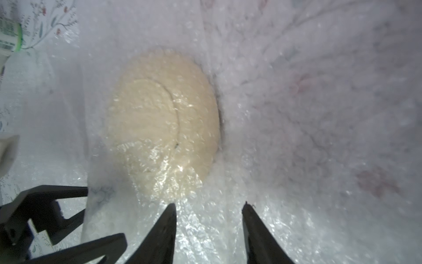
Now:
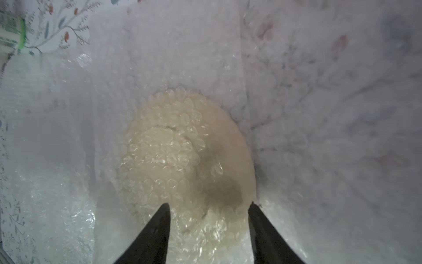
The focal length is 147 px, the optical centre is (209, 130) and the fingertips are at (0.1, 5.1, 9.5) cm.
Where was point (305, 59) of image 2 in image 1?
[242, 17]
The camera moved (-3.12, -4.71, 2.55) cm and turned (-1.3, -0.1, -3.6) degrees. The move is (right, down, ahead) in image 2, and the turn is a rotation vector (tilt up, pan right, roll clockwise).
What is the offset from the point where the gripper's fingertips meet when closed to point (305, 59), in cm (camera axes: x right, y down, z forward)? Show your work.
Match in image 1: (242, 17)
Lens distortion: small
With the camera's turn undone = (242, 17) rotated by (1.3, 0.1, 3.6) degrees = (250, 14)
Shift in x = 250 - 305 = -55 px
Pixels from centre = 250 - 209 = 41 px
Depth = (focal length * move right - pixels from centre * move ahead) / shift = (147 * (-3.12) - 41 * 2.55) / (-55) = (-458.64 - 104.55) / (-55) = -563.19 / (-55) = 10.2 cm
Right of the camera: about 6.7 cm
Down from the camera: about -4.6 cm
Offset = (right, down, depth) - fingertips = (6.7, -4.6, 10.2) - (0.1, 5.1, 9.5) = (6.6, -9.7, 0.7) cm
Would the fingertips close on that exact spot? no
